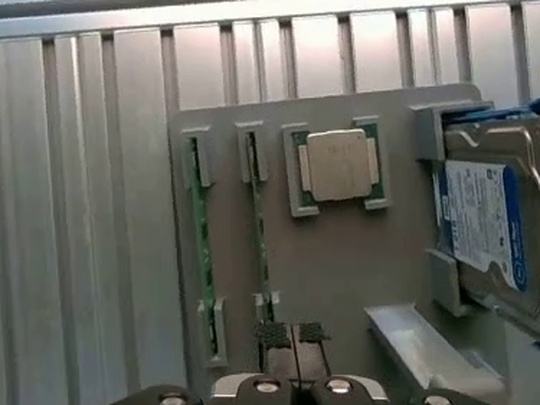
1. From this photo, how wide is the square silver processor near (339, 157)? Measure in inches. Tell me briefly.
The span of the square silver processor near (339, 157) from edge to edge is 1.8 in.
